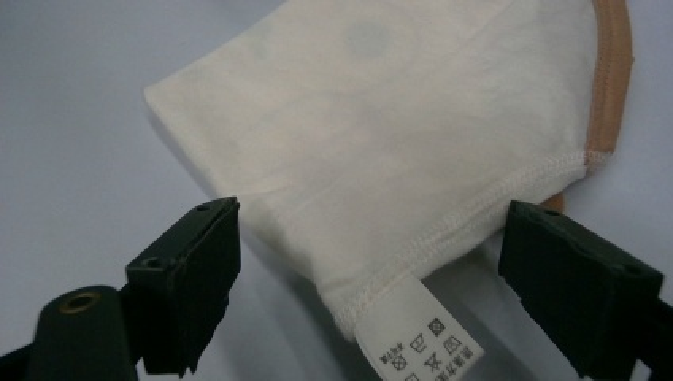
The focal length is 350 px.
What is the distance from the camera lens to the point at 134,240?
127 millimetres

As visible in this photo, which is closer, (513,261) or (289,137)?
(513,261)

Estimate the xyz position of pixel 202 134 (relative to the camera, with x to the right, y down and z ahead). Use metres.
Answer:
(-0.052, -0.022, 0.133)

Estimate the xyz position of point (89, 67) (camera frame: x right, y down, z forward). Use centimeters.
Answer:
(-12.7, -6.3, 17.7)

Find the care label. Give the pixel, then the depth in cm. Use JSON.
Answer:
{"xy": [419, 337], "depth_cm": 7.0}

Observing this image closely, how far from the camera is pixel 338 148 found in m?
0.11

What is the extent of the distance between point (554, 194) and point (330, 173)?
0.221 ft

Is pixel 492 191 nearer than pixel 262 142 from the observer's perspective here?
Yes

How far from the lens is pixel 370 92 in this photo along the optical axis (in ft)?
0.44

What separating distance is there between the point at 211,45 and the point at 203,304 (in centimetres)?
14.2

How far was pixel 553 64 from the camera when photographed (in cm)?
12.0

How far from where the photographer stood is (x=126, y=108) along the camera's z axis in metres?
0.16

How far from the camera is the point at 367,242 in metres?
0.08

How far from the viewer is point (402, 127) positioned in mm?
105

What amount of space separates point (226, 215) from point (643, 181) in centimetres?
13.1

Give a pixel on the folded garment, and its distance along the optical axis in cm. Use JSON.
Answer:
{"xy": [381, 119], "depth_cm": 12.5}

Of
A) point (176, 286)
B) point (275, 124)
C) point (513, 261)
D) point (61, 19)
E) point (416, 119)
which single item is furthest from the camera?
point (61, 19)

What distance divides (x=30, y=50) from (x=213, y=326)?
0.700ft

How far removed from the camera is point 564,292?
0.217ft
